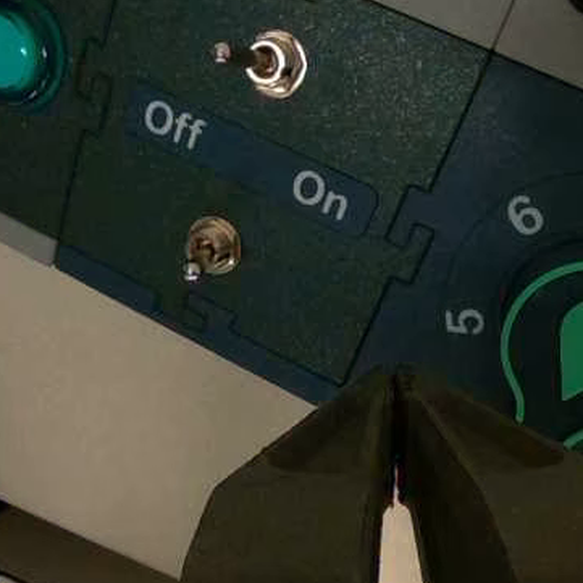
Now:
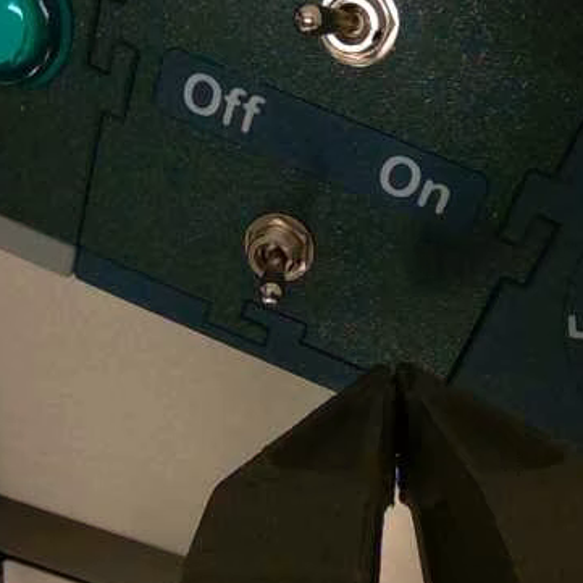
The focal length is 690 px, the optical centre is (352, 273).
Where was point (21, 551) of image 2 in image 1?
[14, 568]
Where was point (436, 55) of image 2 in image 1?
[335, 90]
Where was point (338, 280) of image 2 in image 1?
[261, 274]
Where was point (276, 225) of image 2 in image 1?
[212, 225]
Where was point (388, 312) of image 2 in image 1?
[300, 304]
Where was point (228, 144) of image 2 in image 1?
[177, 158]
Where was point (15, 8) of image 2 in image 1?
[22, 46]
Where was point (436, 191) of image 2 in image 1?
[337, 201]
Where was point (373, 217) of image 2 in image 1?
[288, 221]
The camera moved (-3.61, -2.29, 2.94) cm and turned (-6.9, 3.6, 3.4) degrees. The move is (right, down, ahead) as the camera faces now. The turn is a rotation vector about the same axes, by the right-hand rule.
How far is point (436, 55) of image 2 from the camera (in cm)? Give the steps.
Match in image 1: (335, 90)
Lens distortion: small
Corrected for the turn = (335, 90) rotated by (6.9, -3.6, -3.4) degrees = (276, -1)
Parallax in x = 276 − 436 = -160 px
Pixels from centre = 276 − 352 = -76 px
Depth = (focal length × move right − pixels from centre × move ahead) / parallax = (690 × (-3.61) − (-76) × 2.94) / (-160) = (-2490.9 − (-223.44)) / (-160) = -2267.46 / (-160) = 14.2 cm
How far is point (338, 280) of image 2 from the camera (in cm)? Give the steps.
Match in image 1: (261, 274)
Lens distortion: small
Corrected for the turn = (261, 274) rotated by (6.9, -3.6, -3.4) degrees = (213, 197)
Parallax in x = 213 − 338 = -125 px
Pixels from centre = 213 − 352 = -139 px
Depth = (focal length × move right − pixels from centre × move ahead) / parallax = (690 × (-3.61) − (-139) × 2.94) / (-125) = (-2490.9 − (-408.66)) / (-125) = -2082.24 / (-125) = 16.7 cm
